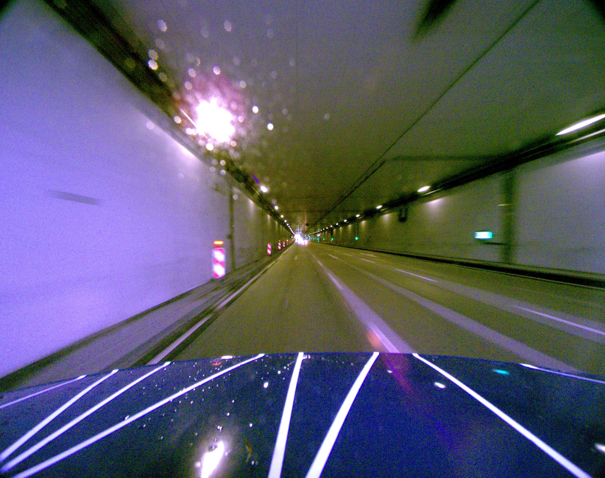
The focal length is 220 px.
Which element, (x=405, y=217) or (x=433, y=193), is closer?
(x=433, y=193)

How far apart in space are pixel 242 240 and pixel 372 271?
6.97 metres

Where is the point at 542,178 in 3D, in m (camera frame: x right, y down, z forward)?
(9.21, -2.30, 8.64)

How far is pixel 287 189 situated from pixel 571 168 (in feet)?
41.6

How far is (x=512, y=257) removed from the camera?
9913mm

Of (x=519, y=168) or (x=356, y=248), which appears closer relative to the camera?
(x=519, y=168)

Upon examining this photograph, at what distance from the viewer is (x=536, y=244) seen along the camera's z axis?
8.91 meters

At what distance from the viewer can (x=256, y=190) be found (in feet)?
50.4

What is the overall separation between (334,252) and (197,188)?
18.8m

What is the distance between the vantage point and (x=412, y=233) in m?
18.6

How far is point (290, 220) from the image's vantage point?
137 feet

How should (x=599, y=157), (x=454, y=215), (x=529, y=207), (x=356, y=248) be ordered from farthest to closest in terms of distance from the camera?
(x=356, y=248), (x=454, y=215), (x=529, y=207), (x=599, y=157)

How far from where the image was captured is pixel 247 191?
13169mm

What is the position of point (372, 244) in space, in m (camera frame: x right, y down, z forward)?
(8.98, 0.68, 28.78)

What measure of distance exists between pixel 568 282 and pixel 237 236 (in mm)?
12112

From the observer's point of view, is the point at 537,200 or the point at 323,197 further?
the point at 323,197

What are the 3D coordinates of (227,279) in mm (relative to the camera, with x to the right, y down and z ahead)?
(-3053, 1626, 8934)

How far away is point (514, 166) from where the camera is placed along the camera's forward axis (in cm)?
972

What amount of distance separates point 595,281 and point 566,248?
2.29 metres

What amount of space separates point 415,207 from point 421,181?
405 cm

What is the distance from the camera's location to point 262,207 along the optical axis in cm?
1875

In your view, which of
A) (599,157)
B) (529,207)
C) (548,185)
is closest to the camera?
(599,157)

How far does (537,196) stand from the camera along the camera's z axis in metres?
8.84
